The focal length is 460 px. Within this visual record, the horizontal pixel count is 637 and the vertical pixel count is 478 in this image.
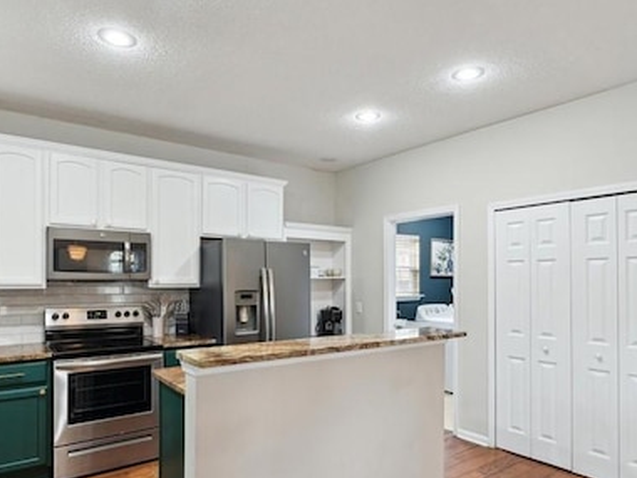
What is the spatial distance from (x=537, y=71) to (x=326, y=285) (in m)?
3.25

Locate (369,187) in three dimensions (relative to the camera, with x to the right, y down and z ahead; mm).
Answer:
(569, -559, 5214)

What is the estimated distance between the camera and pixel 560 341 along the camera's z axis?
3.43 meters

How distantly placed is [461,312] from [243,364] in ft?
8.66

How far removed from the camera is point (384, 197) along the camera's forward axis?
5.01 meters

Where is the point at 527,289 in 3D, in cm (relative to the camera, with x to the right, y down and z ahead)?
(166, 41, 366)

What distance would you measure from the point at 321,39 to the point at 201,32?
639 mm

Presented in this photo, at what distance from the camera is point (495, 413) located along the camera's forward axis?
382 centimetres

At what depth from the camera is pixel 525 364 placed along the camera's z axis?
3636 mm

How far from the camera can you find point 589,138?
3.39 m

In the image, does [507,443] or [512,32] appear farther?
[507,443]

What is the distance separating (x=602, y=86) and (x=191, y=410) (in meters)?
3.31

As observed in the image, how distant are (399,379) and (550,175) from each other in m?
2.05

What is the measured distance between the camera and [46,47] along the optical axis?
8.81 ft

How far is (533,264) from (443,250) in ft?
11.7

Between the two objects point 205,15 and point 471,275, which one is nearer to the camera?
point 205,15

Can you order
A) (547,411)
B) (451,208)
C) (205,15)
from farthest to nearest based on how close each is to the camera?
(451,208) > (547,411) > (205,15)

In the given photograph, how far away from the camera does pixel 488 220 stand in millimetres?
3951

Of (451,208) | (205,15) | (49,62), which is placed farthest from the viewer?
(451,208)

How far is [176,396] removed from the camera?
2152mm

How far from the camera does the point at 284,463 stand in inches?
85.7

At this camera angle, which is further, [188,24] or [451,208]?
[451,208]

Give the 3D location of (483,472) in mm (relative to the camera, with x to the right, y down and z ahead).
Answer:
(1229, 1742, 3317)
